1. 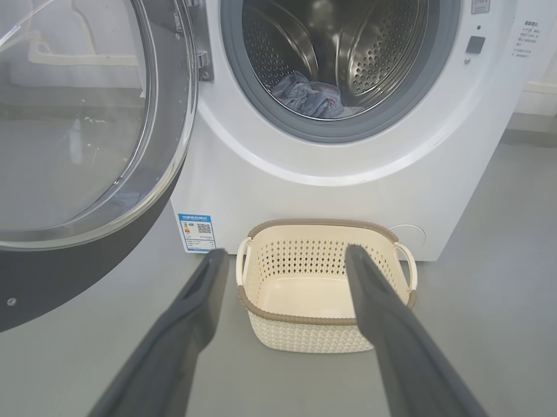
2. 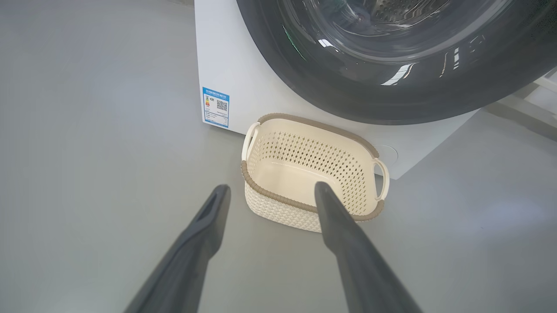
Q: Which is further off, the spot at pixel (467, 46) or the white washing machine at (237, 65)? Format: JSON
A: {"estimate": "white washing machine at (237, 65)"}
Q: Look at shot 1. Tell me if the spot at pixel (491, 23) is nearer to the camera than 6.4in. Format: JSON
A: {"estimate": false}
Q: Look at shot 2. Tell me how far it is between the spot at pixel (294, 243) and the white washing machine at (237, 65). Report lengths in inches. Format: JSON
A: {"estimate_in": 15}
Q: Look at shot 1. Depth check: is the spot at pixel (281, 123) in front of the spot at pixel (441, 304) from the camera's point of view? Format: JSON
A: {"estimate": true}
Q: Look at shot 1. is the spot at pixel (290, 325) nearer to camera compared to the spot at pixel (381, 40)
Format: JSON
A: {"estimate": true}
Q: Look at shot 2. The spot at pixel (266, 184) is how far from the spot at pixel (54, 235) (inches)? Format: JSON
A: {"estimate_in": 16}
